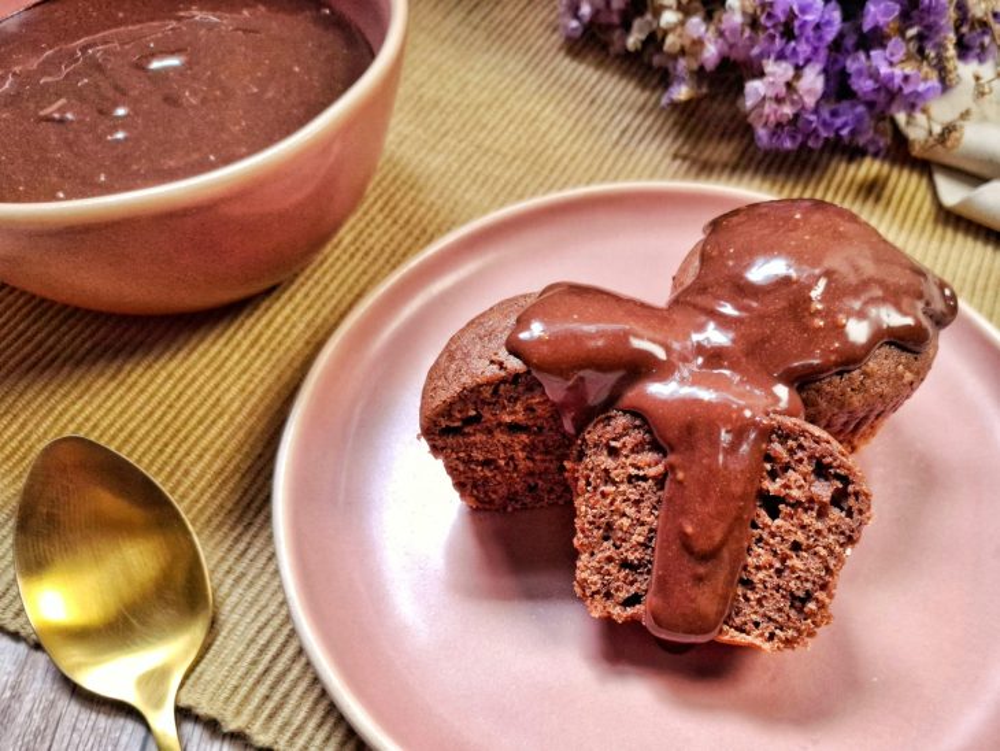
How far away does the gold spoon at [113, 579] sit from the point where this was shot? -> 0.324 metres.
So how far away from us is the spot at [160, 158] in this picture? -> 0.333 metres.
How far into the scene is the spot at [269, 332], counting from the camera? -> 0.379 metres.
